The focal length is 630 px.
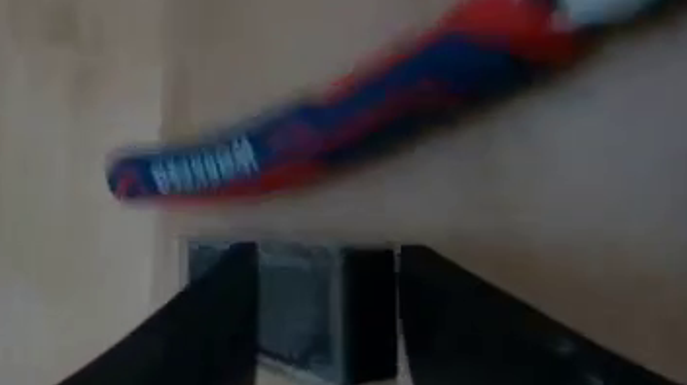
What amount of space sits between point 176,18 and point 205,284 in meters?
0.11

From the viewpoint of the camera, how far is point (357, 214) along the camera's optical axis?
14.0 centimetres

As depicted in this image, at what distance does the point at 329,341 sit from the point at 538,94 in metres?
0.06

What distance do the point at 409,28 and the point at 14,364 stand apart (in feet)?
0.56

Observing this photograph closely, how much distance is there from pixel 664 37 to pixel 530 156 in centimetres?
2.9

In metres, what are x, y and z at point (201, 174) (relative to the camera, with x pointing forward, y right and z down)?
(0.146, -0.034, -0.004)

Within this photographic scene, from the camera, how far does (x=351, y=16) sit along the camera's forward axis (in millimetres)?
141

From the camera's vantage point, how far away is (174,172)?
14.9cm

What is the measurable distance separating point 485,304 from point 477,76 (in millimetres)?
47

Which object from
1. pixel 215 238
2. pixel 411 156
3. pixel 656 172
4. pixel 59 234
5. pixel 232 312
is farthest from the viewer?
pixel 59 234

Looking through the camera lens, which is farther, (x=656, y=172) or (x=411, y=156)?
(x=411, y=156)

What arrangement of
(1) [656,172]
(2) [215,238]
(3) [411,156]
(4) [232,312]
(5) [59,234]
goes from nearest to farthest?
(4) [232,312], (1) [656,172], (3) [411,156], (2) [215,238], (5) [59,234]

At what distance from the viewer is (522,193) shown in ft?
0.40

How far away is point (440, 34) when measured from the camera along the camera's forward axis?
11.7 cm

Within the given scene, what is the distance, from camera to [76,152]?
19.0 cm

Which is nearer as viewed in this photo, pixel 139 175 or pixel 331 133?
pixel 331 133

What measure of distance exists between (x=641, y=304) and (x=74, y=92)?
16.5 centimetres

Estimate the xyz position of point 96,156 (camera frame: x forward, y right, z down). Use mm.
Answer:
(186, -76, -11)

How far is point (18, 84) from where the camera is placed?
20.9 centimetres

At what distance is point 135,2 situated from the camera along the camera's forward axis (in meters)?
0.18

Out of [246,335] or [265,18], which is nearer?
[246,335]

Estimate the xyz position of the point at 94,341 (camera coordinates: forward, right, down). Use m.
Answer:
(0.183, -0.075, 0.045)

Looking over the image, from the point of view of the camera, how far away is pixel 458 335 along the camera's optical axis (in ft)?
0.27
